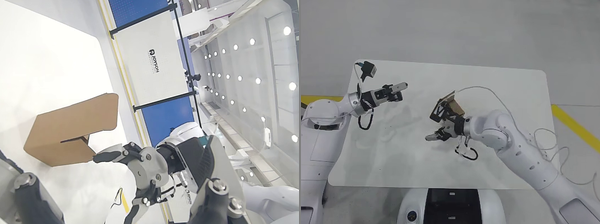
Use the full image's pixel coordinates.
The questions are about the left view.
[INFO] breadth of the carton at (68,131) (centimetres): 10.8
